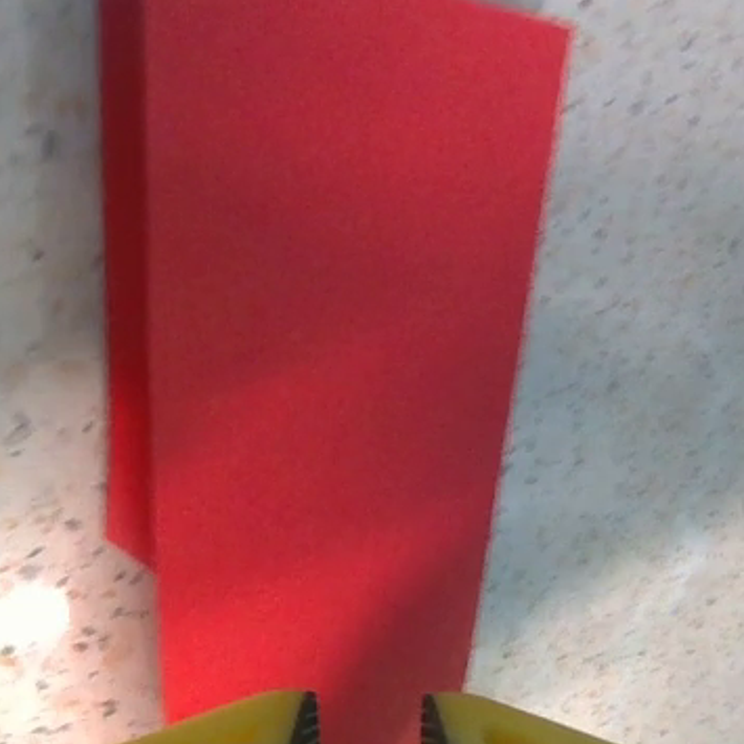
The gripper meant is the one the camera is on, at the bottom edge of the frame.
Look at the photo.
Is the gripper lined up with the red paper sheet @ [351, 122] to within 0.026 m? no
How far is the red paper sheet @ [351, 122] beyond where the jaws currently end, along the gripper axis? about 0.080 m
